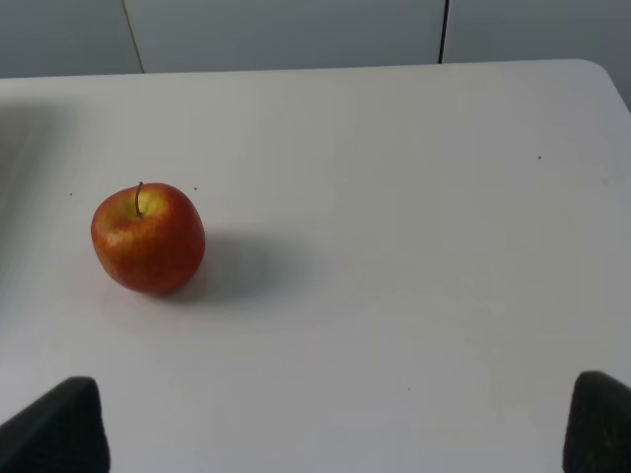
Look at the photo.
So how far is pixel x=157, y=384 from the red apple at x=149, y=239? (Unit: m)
Roughly 0.101 meters
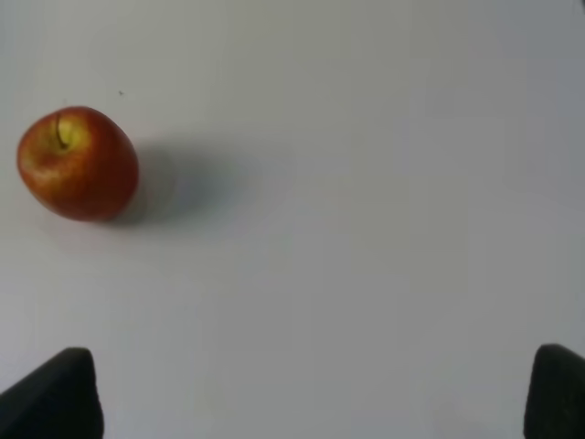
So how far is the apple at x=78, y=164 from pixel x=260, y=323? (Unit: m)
Roughly 0.169 meters
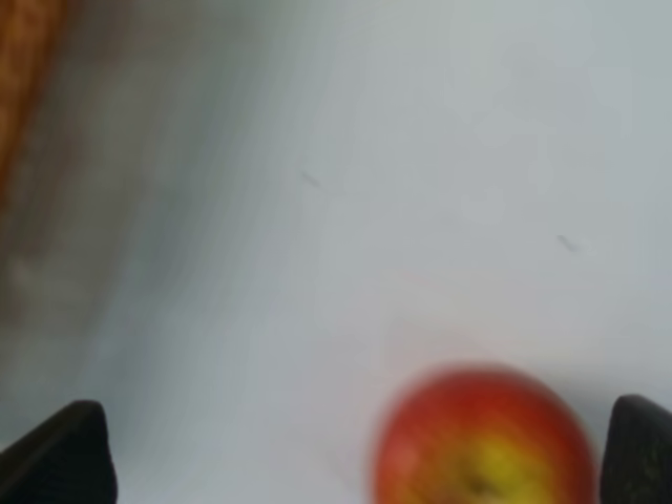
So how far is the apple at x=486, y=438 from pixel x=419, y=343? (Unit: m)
Roughly 0.076 meters
